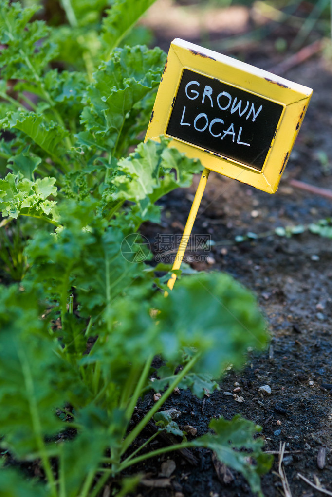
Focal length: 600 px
Grasp planning: width of the yellow framed sign seen at (x=227, y=114)? Report lengths in inches. -> 4.0
Give me the width of the yellow metal stake, please. Report lengths in inches. -> 0.2
What is the true length of the black chalkboard surface, not its size in pixels? Report lengths in inches. -> 2.9
How far is the yellow framed sign seen at (x=227, y=114) from me, looking through this camera? Report lengths in inches. -> 16.4
